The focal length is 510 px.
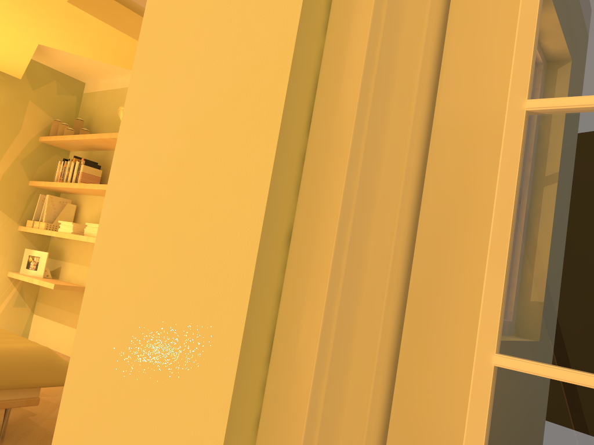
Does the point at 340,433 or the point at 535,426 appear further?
the point at 340,433

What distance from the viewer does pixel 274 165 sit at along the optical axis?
64 centimetres

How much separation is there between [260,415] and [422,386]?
0.70ft

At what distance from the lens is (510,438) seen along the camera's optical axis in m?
0.61

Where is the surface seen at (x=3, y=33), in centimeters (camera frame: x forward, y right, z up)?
(331, -189, 121)

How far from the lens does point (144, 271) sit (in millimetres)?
745

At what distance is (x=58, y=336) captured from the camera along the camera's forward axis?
14.1 feet

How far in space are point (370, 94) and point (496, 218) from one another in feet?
0.75

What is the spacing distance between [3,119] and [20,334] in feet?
6.10

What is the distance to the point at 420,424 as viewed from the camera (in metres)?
0.66

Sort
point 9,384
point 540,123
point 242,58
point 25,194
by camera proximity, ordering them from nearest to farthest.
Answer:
point 540,123
point 242,58
point 9,384
point 25,194

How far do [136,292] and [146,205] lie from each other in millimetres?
129

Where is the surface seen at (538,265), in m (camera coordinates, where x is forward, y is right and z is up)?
(0.63, 0.30, -0.05)

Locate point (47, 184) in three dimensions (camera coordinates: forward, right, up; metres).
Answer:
(4.29, -2.08, 0.32)

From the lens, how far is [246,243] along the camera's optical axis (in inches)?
25.3

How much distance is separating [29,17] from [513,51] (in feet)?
10.2

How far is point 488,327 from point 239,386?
32cm

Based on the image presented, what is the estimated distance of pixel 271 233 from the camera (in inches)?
25.5

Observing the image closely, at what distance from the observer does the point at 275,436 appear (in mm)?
634

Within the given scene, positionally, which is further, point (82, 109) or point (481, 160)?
point (82, 109)

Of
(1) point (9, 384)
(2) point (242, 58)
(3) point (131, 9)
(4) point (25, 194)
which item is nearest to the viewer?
(2) point (242, 58)

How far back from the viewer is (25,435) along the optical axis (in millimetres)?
2385

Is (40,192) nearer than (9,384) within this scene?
No
